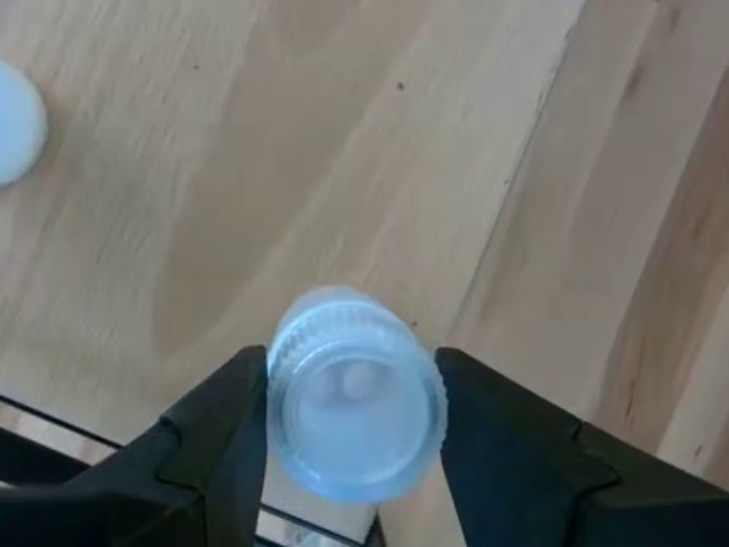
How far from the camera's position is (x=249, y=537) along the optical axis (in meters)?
0.082

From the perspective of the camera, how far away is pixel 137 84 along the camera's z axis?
0.149 metres

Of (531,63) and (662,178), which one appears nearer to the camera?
(531,63)

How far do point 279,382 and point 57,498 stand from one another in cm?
6.0

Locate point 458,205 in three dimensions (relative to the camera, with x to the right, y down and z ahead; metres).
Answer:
(0.025, -0.018, 0.156)

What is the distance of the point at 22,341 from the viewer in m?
0.151

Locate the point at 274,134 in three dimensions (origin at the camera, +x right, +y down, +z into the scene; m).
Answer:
(-0.024, -0.037, 0.152)

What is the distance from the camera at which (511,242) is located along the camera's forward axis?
0.308 meters

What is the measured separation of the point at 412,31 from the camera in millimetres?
153

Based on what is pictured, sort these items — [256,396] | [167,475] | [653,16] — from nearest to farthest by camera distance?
[167,475], [256,396], [653,16]

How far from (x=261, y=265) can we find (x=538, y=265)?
0.639 feet

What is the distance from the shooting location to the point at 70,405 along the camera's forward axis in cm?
15.3

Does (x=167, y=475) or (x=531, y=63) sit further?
(x=531, y=63)

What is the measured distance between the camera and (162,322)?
0.502 ft

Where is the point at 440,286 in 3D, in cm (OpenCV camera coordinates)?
(2.0, 0.4, 15.7)

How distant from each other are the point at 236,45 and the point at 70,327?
0.293 feet

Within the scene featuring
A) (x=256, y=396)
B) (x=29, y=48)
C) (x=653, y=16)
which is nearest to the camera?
(x=256, y=396)

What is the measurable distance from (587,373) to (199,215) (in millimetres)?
239

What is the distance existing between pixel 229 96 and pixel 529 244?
0.201 meters

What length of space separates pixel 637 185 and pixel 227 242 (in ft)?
0.784

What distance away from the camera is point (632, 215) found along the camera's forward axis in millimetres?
310

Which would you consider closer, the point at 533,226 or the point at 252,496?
the point at 252,496

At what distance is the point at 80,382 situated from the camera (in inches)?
6.00
